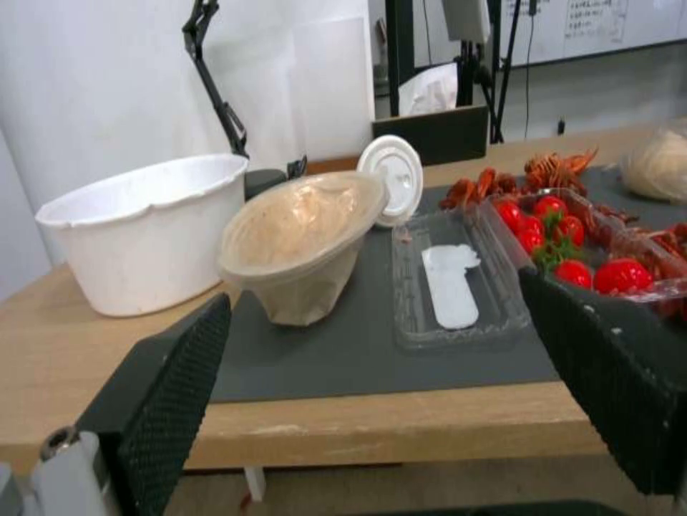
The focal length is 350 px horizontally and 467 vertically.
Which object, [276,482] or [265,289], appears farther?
[276,482]

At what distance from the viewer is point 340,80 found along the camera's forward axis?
29.28 inches

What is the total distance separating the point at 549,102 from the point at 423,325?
116.62 inches

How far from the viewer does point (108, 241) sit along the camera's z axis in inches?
13.25

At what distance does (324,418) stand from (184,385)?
0.157 metres

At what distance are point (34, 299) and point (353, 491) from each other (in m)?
0.906

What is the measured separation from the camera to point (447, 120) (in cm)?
69.2

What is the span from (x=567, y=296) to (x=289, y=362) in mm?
223

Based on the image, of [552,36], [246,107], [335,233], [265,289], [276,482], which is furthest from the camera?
[552,36]

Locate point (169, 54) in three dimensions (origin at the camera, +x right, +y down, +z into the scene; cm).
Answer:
(-39.7, -35.8, 80.3)

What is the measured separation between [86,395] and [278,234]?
0.201 m

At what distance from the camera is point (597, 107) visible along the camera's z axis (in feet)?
8.707

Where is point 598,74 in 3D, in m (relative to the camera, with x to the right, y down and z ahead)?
(1.919, -1.044, 2.582)

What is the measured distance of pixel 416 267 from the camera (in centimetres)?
36.7

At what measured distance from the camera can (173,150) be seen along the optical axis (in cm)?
86.8

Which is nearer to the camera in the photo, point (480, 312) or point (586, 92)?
point (480, 312)

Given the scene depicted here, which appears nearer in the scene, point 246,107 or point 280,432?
point 280,432

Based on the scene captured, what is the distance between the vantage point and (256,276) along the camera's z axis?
0.815 feet

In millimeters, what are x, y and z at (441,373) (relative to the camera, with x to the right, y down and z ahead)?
(70, 59, 248)

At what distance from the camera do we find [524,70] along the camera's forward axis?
2565 millimetres

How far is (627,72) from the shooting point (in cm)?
257.2

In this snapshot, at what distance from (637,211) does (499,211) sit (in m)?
0.156

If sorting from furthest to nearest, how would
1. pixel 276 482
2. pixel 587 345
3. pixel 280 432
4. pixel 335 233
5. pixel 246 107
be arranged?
pixel 276 482 → pixel 246 107 → pixel 335 233 → pixel 280 432 → pixel 587 345
